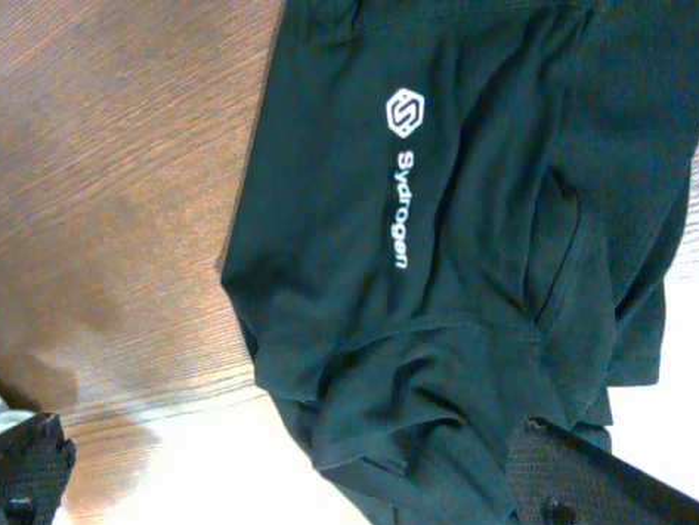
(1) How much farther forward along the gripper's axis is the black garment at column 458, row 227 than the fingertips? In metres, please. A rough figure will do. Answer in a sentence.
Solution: Looking down the gripper's axis, the fingertips are behind the black garment at column 458, row 227 by 0.15 m.
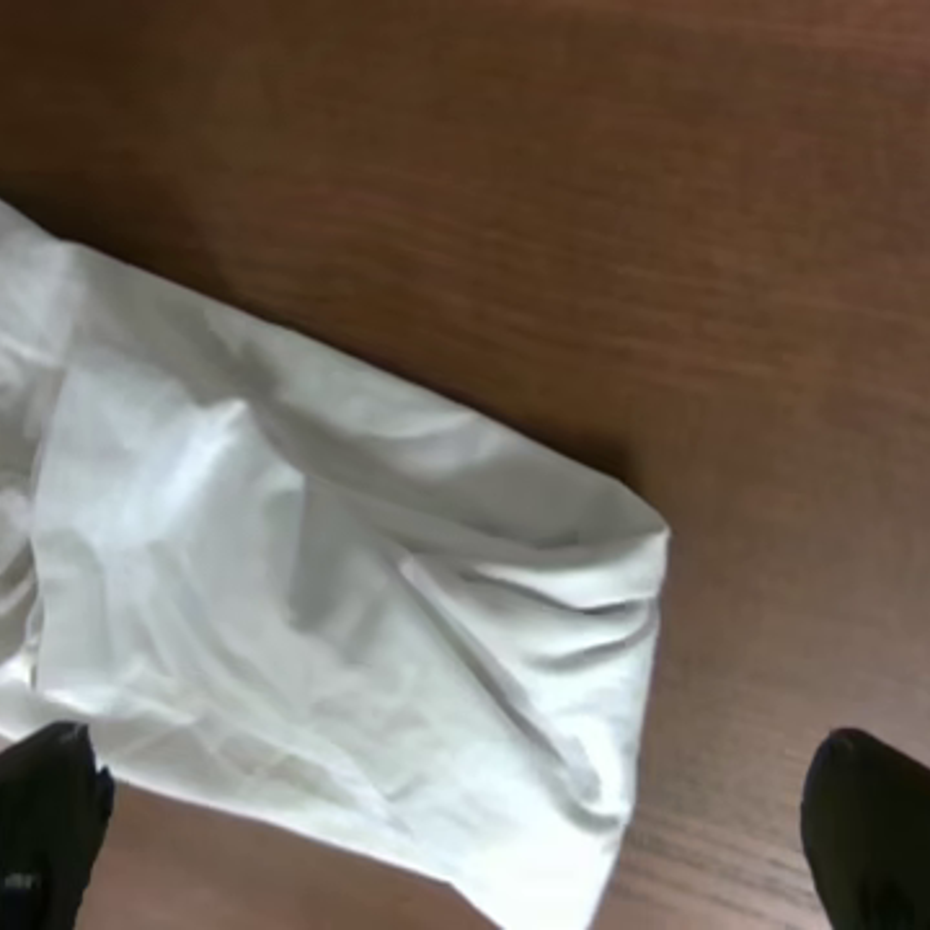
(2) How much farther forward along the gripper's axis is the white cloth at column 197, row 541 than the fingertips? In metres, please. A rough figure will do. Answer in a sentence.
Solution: Looking down the gripper's axis, the fingertips are behind the white cloth at column 197, row 541 by 0.15 m.
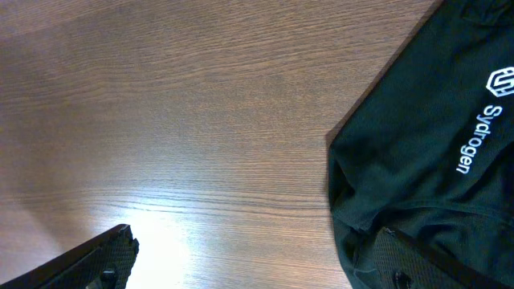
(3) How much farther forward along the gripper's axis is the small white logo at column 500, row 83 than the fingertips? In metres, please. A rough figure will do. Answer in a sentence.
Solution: Looking down the gripper's axis, the fingertips are behind the small white logo at column 500, row 83 by 0.15 m.
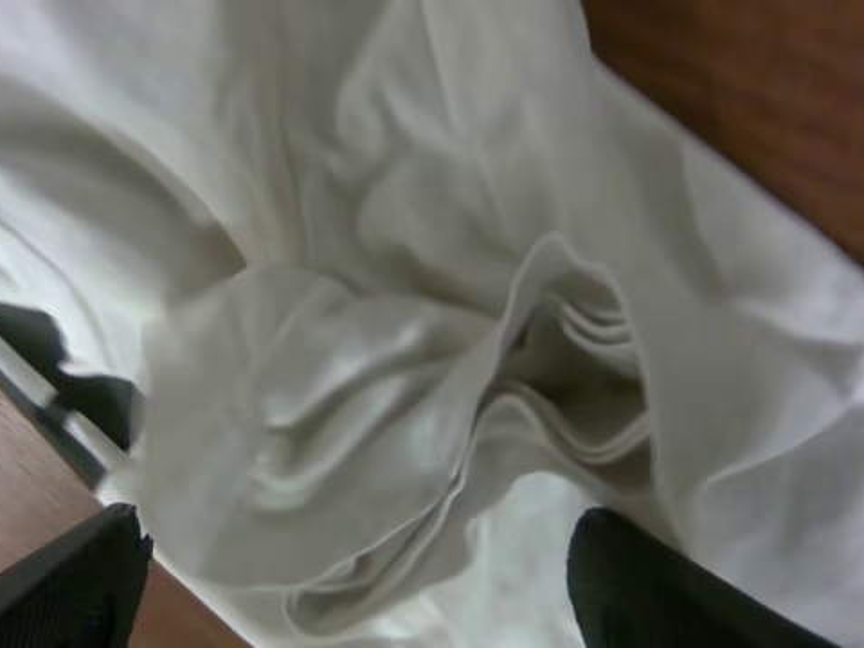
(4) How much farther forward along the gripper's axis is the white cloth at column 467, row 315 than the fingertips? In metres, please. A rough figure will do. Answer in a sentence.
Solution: Looking down the gripper's axis, the fingertips are behind the white cloth at column 467, row 315 by 0.05 m.
